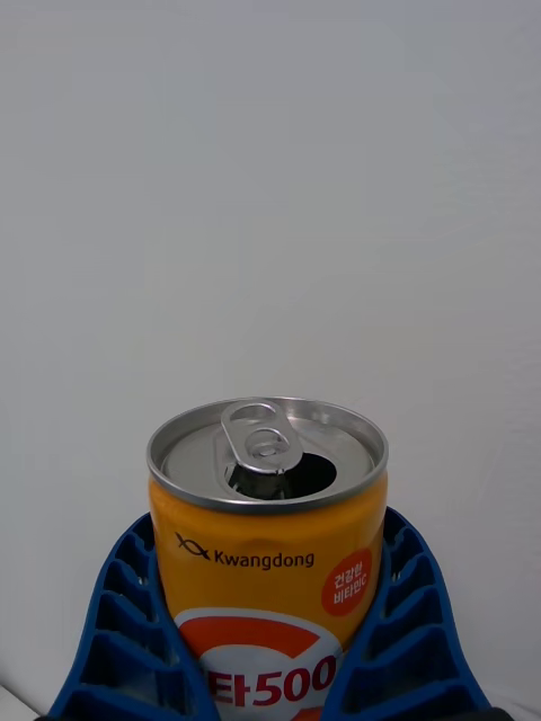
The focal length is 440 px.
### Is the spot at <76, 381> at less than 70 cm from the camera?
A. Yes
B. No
A.

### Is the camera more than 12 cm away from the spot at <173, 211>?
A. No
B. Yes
B.

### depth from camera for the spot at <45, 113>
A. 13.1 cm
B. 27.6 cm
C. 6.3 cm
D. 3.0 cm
B.

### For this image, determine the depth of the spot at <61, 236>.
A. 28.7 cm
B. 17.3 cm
A.

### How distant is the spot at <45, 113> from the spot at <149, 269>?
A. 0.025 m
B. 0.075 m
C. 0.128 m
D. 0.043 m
C.

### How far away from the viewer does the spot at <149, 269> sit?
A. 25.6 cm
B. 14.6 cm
A.

